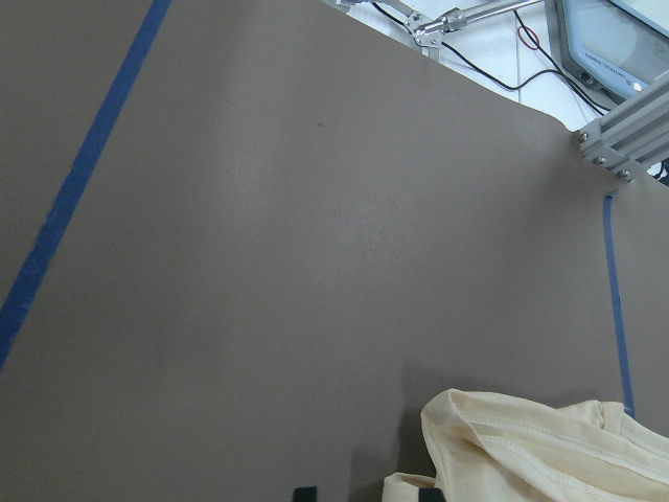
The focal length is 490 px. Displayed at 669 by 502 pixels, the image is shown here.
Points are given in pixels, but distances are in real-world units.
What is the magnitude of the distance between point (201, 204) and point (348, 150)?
4.47 inches

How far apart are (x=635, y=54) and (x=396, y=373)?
2.472 ft

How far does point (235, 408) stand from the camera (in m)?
0.241

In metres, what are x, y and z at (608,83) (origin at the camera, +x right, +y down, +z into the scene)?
(0.395, -0.246, 0.699)

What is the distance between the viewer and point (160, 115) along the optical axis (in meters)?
0.282

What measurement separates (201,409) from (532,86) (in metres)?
0.619

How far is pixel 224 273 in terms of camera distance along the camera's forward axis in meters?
0.264

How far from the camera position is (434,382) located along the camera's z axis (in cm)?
29.6

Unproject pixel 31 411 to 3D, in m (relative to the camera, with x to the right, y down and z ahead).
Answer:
(-0.128, 0.067, 0.204)

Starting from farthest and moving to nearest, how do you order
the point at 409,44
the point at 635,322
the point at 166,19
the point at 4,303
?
the point at 409,44 → the point at 635,322 → the point at 166,19 → the point at 4,303

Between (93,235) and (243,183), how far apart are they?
0.087m

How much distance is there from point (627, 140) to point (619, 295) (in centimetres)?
13.7

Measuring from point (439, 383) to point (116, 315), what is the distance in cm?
18.8

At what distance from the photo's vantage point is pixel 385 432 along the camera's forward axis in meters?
0.270

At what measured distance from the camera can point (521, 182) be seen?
403 millimetres

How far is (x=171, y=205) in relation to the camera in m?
0.265

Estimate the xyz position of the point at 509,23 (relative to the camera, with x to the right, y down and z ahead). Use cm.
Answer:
(25.0, -33.0, 69.5)

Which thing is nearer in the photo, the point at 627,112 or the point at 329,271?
the point at 329,271

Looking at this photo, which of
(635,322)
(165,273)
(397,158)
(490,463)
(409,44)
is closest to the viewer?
(165,273)

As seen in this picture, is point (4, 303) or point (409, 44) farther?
point (409, 44)

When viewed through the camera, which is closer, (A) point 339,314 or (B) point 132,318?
(B) point 132,318

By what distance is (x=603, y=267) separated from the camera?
0.410 metres

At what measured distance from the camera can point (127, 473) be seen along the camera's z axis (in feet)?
0.692
